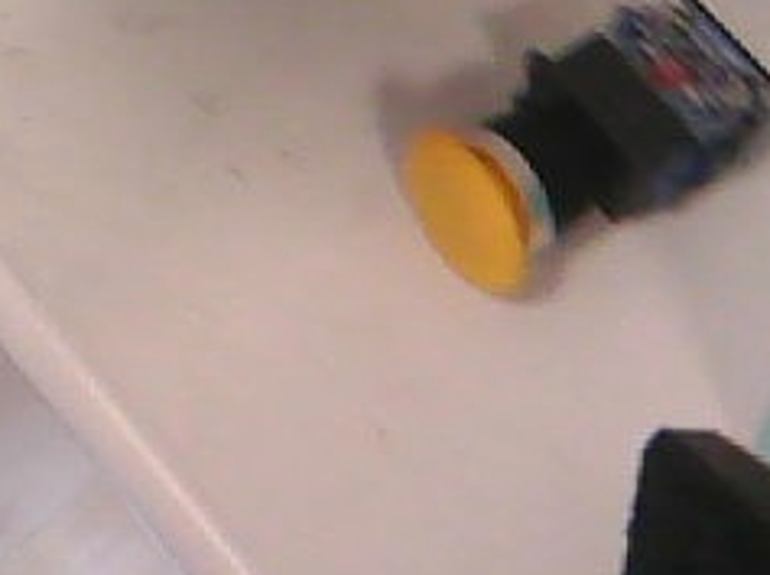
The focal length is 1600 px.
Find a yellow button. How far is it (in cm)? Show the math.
Location: (472, 209)
Opposite edges: (420, 134), (522, 288)
Size in the image = sqrt((522 - 420)^2 + (288 - 134)^2) = 185 px
True size: about 4.0 cm
Depth = focal length * true size / size in the image = 1600 * 4.0 / 185 = 34.6 cm
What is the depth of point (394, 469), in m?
0.345
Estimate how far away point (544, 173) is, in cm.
34.6
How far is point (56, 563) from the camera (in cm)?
109.9
